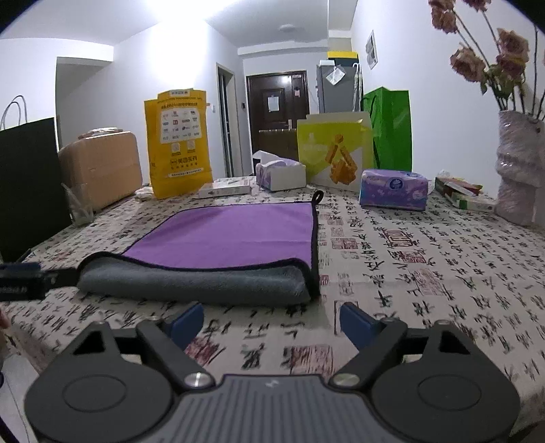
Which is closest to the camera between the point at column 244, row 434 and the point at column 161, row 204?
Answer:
point at column 244, row 434
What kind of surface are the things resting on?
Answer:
A table with a patterned covering
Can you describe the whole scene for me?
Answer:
A patterned tabletop in a white-walled room has a purple and grey cloth lying on it, with black gripper parts showing at the near edge. Several packages and boxes in yellow, purple and green stand toward the back, and a vase of flowers is on the right. A dark door can be seen in the background.
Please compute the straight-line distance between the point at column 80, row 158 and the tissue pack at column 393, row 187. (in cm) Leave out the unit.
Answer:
79.3
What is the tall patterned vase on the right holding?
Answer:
The vase is holding dried-looking, brownish-pink flowers.
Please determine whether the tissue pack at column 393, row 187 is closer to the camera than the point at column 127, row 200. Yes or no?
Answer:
yes
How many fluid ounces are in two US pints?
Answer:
32 US fluid ounces
